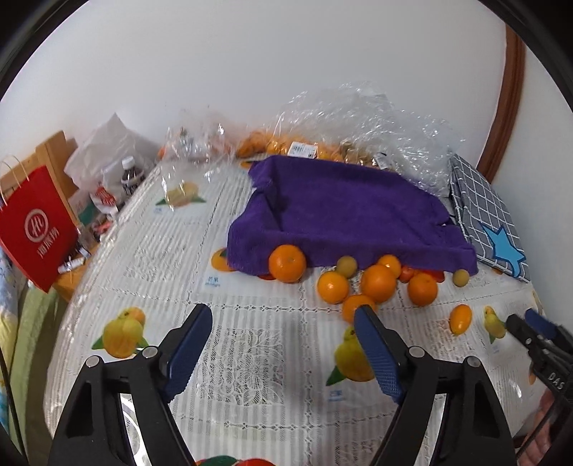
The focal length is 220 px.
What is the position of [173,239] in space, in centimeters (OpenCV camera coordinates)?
(-14.7, -1.3, 27.1)

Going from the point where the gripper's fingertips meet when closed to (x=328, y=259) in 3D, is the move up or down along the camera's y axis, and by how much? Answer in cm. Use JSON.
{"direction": "up", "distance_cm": 2.3}

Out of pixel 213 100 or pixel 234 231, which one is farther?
pixel 213 100

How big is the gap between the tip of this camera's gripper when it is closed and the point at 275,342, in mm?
84

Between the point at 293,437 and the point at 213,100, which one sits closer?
the point at 293,437

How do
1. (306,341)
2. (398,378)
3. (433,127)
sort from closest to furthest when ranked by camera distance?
1. (398,378)
2. (306,341)
3. (433,127)

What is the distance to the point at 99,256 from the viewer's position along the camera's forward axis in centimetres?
23.9

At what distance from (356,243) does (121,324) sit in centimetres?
28.1

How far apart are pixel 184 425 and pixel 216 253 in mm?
195

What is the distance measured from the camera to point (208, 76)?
0.389m

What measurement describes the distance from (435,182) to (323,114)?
287 mm

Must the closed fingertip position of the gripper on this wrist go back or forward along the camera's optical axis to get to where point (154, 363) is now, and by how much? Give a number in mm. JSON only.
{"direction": "back", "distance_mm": 67}

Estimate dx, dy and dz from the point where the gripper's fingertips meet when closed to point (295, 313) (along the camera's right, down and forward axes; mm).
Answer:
(13, 30, 87)

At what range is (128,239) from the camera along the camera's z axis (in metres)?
0.265

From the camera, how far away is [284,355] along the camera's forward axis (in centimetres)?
18.7

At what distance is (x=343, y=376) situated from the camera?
173mm

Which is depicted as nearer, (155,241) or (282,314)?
(282,314)

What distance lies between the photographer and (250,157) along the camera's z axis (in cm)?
44.9

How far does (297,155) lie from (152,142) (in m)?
0.431

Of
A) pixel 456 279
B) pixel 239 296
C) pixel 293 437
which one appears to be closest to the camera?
pixel 293 437

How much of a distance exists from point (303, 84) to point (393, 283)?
47.6 cm

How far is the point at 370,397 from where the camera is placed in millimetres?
159

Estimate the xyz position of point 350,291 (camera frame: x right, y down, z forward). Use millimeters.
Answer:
(78, 48, 243)

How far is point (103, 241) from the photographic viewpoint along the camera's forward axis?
0.259m

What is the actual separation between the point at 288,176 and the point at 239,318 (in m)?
0.260

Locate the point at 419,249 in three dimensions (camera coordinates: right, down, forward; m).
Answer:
(0.179, 0.000, 0.248)

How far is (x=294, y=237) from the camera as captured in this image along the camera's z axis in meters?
0.242
